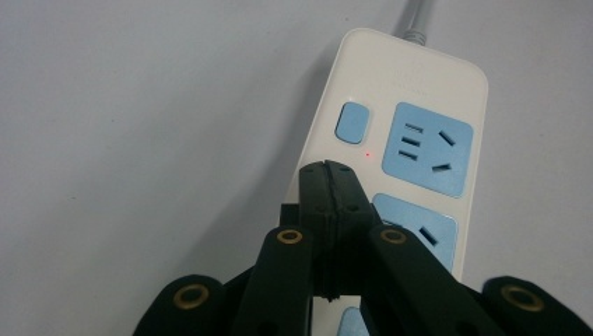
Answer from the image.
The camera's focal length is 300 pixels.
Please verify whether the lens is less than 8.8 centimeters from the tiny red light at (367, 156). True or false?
False
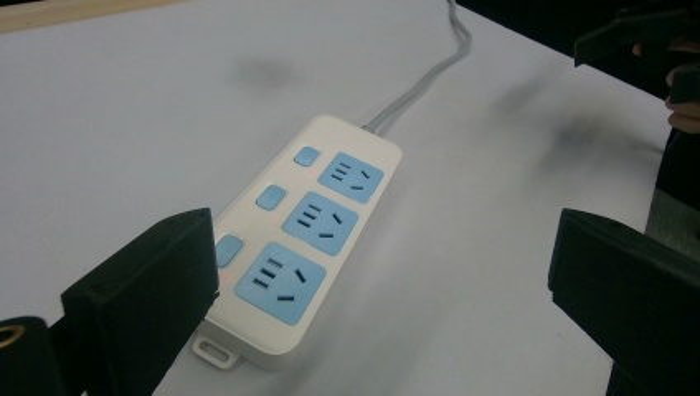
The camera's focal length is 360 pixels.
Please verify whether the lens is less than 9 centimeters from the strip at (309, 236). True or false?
False
